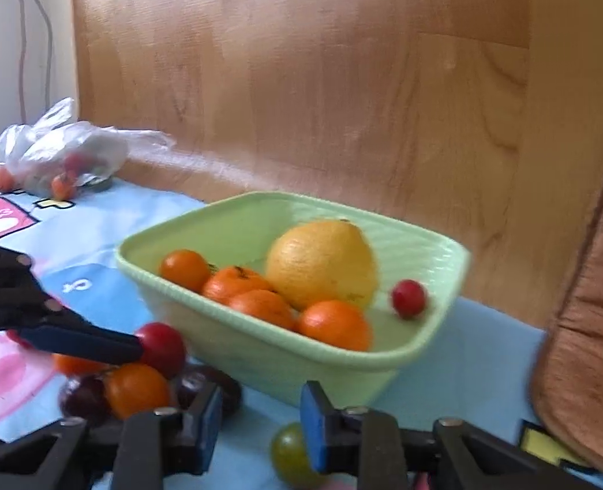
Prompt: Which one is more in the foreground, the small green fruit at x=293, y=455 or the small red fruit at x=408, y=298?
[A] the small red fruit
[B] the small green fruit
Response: [B] the small green fruit

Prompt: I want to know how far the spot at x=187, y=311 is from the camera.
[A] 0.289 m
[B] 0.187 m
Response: [B] 0.187 m

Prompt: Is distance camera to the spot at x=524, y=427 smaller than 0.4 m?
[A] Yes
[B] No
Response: [A] Yes

